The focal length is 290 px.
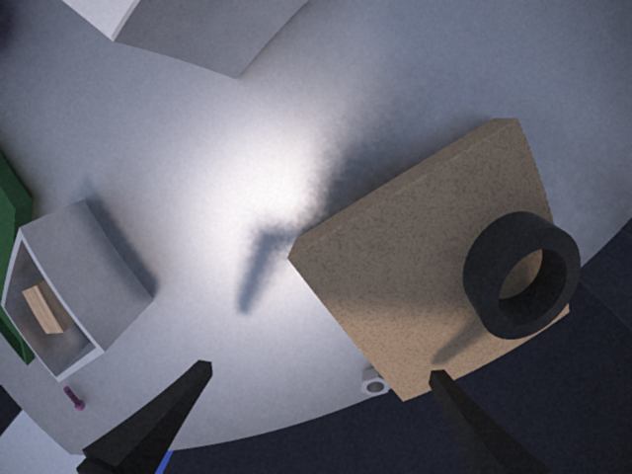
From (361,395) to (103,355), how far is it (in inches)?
8.54

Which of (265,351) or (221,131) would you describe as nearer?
(221,131)

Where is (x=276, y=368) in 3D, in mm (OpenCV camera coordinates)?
(-24, 80, 162)

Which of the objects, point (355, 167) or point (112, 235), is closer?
point (355, 167)

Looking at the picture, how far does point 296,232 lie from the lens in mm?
128

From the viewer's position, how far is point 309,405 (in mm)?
173

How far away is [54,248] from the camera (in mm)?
106

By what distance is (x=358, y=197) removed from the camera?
119 mm

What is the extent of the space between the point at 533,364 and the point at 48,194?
0.638m

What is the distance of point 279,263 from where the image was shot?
0.442ft

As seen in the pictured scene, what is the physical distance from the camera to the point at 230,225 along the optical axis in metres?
0.131

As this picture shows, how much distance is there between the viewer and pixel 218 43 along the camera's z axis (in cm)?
7.3

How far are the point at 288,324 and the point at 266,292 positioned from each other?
2.2cm

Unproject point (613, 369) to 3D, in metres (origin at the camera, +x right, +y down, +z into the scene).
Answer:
(0.433, 0.193, 0.225)

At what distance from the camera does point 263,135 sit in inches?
4.49

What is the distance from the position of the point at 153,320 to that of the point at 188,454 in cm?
102.3
